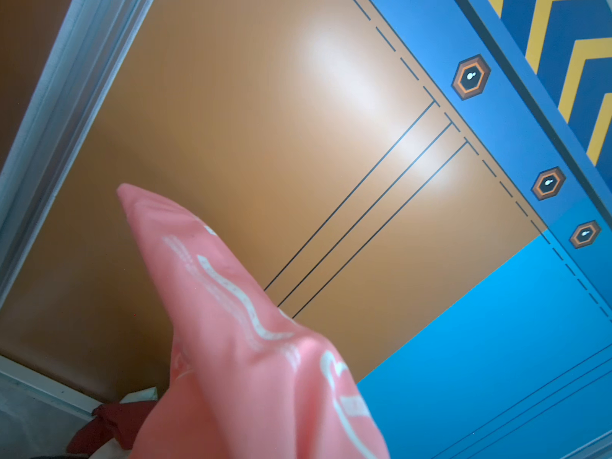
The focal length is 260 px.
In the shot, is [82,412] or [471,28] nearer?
[471,28]

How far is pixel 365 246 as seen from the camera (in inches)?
16.58

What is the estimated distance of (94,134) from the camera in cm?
32.7

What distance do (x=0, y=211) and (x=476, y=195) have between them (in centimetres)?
67.2

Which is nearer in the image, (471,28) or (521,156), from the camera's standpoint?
(471,28)

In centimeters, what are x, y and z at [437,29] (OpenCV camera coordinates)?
(15.8, -22.6, 31.4)

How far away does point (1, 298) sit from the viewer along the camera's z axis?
1.317 feet

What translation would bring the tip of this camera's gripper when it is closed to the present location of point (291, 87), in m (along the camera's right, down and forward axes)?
(-0.015, -0.220, 0.232)

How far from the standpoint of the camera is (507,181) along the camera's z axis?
0.394m

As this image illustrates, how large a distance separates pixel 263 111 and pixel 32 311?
504 millimetres

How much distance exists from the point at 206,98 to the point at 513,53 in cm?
38.8

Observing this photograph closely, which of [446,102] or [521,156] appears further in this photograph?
[521,156]

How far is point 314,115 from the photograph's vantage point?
1.121 ft

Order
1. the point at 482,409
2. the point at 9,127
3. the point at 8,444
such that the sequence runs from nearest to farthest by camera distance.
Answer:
1. the point at 9,127
2. the point at 8,444
3. the point at 482,409

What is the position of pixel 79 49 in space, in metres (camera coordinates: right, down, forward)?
(-0.252, -0.187, 0.271)

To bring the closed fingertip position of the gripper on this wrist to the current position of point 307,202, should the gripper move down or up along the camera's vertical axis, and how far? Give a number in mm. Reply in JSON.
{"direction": "up", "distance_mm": 88}

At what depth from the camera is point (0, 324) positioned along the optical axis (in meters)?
0.424

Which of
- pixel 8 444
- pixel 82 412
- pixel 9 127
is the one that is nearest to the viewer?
pixel 9 127

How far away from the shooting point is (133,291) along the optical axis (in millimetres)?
423

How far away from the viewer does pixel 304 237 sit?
40.9 centimetres

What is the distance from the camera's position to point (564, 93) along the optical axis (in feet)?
1.149

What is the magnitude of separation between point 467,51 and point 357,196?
21.2cm

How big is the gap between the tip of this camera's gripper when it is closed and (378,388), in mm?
543

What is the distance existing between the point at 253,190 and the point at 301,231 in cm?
9.4

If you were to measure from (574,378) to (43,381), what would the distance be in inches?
40.90

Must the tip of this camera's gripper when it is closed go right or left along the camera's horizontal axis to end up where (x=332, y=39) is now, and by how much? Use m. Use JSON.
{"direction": "right", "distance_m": 0.037}

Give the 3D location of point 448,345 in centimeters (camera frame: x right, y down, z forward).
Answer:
(27.3, 20.8, 51.2)
